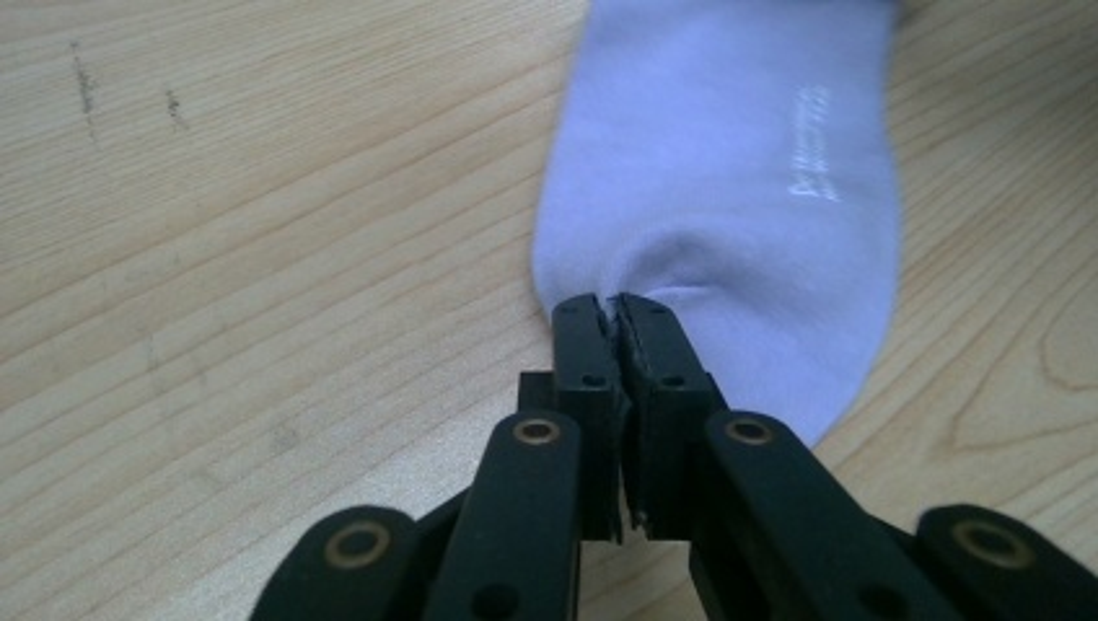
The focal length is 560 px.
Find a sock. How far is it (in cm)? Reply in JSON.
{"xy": [718, 210], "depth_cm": 11.1}
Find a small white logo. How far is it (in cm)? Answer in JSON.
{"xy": [809, 185], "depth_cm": 11.8}
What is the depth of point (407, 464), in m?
0.11
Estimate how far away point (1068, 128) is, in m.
0.14
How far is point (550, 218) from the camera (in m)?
0.12
